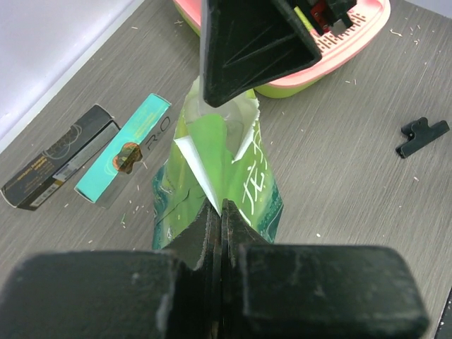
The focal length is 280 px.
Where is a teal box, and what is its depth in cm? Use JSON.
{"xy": [106, 179], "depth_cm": 39.6}
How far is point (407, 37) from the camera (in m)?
0.53
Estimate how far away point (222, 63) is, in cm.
16.1
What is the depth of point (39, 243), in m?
0.41
